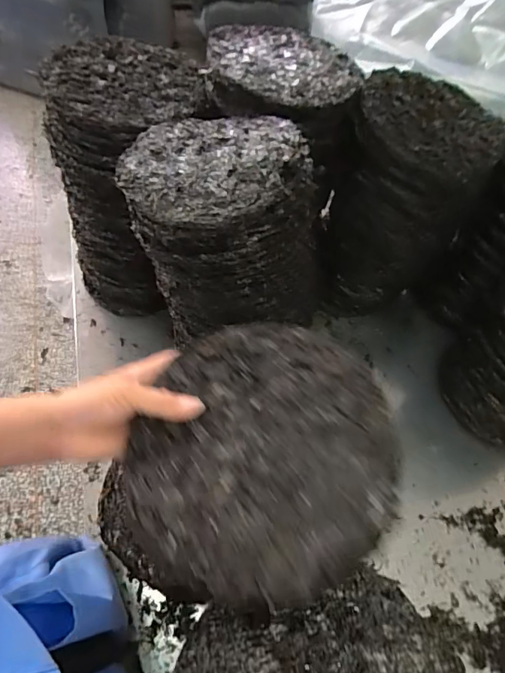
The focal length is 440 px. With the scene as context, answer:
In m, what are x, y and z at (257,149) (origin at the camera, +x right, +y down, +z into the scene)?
(0.005, -0.193, 0.455)

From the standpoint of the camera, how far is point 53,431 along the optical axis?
32.6cm

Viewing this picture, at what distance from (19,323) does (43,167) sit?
3.938ft

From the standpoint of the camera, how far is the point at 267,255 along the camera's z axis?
0.470 metres

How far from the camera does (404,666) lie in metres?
0.297

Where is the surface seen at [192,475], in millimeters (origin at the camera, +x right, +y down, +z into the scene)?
(-43, 100, 315)

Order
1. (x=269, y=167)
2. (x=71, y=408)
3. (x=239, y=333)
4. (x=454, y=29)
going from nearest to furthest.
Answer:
(x=71, y=408), (x=239, y=333), (x=269, y=167), (x=454, y=29)

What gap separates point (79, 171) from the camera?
1.931 feet

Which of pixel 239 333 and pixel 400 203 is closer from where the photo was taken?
pixel 239 333

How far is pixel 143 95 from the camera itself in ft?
1.853

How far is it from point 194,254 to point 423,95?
0.413 m

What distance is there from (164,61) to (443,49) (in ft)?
2.896

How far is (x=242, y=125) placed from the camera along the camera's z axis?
50.5 centimetres

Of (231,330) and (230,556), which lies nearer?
(230,556)

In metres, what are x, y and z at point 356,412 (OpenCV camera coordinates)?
(0.076, 0.056, 0.318)

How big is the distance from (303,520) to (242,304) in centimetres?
29.0

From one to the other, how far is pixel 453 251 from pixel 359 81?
1.057 ft

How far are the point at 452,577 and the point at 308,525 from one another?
1.399 feet

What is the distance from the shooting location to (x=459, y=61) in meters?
1.116

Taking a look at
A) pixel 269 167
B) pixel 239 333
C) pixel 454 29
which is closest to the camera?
pixel 239 333

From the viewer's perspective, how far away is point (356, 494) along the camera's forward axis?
285 millimetres

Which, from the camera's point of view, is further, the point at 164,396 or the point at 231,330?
the point at 231,330

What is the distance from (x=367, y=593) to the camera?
33.0cm
